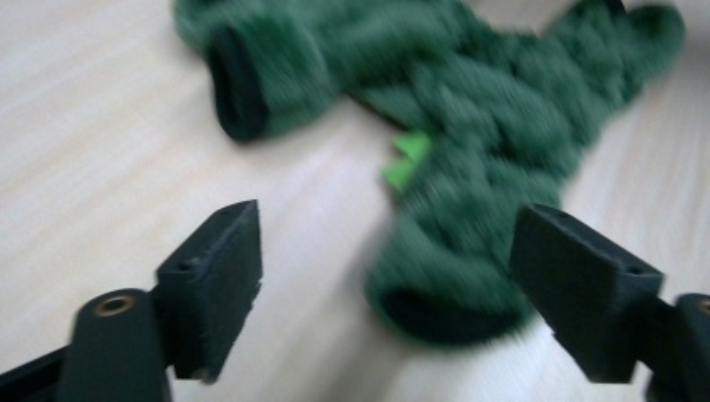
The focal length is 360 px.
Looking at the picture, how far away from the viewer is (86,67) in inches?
7.78

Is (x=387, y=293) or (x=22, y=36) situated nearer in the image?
(x=387, y=293)

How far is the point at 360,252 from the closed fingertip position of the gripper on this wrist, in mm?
45

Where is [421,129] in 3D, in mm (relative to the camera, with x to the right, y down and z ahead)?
(33, -36, 184)

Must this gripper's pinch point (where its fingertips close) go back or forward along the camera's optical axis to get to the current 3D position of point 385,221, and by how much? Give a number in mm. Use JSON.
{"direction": "forward", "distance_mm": 50}

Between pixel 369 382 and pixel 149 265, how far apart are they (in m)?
0.10

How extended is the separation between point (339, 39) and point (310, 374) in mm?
150

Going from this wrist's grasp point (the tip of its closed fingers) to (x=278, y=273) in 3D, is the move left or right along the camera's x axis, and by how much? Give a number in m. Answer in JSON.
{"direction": "left", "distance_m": 0.041}

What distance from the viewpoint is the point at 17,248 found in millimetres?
146

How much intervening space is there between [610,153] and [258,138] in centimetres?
18.5

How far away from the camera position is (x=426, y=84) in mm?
183

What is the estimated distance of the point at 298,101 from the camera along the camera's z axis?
0.550ft

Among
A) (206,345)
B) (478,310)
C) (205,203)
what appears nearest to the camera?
(206,345)

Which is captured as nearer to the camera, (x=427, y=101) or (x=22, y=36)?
(x=427, y=101)

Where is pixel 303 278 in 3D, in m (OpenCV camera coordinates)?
(-0.021, 0.031, 0.148)

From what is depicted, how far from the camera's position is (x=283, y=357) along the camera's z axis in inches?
5.23

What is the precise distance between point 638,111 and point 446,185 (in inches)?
5.96

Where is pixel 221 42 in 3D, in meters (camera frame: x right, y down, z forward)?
(-0.058, -0.070, 0.159)

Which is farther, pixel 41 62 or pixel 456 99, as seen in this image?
pixel 41 62

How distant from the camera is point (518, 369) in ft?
0.45

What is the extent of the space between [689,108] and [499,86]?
0.13 metres

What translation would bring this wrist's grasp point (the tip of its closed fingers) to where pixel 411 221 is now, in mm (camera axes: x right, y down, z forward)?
(12, 1, 28)

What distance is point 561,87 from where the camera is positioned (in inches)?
7.62

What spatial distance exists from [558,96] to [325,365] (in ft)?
0.58

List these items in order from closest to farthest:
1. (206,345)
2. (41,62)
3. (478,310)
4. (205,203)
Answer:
(206,345)
(478,310)
(205,203)
(41,62)

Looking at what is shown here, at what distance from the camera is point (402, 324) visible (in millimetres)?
128

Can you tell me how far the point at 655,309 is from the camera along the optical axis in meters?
0.06
